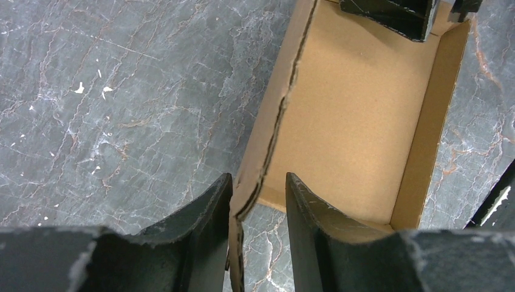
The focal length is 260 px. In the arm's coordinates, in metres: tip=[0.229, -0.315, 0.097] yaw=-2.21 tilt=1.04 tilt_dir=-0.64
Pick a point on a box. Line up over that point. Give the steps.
Box: at (351, 118)
Going straight down, the gripper lands at: (258, 182)
Offset right in the picture ≈ 0.085 m
Offset up in the picture ≈ 0.057 m
Picture right, in the arm's axes = (cos(yaw), sin(yaw)) = (cos(-2.21), sin(-2.21)) = (-0.597, -0.803)
Picture up, in the arm's axes = (-sin(yaw), cos(yaw)) = (0.803, -0.597)
Move = offset right × picture right + offset up × picture up = 0.085 × (-0.597, -0.803) + 0.057 × (0.803, -0.597) = (-0.005, -0.102) m
New position = tip + move = (0.229, -0.315) + (-0.005, -0.102) = (0.224, -0.417) m
Distance to move = √((-0.005)² + (-0.102)²) = 0.102 m
Already lined up (within 0.02 m)? 0.102 ≥ 0.02, so no
